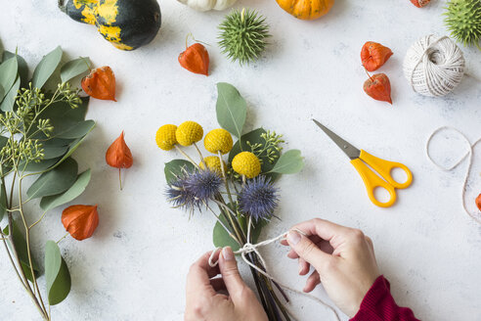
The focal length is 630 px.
**Question:** What distance separates the green leaf at (56, 274) from the camera? I need it in mm.
**Answer:** About 802 millimetres.

**Question:** More than 130 millimetres wide: is that true of the white twine string at (434, 66)? Answer yes or no.
**Answer:** No.

**Question:** Whats the length of the scissors
I need it in mm.
**Answer:** About 141 millimetres.

**Question:** Need the green leaf at (56, 274)'s length. I need it in mm.
**Answer:** About 80 millimetres.

**Question:** From end to end, how long is the orange physalis lantern at (119, 156)? I need it in mm.
**Answer:** About 74 millimetres.

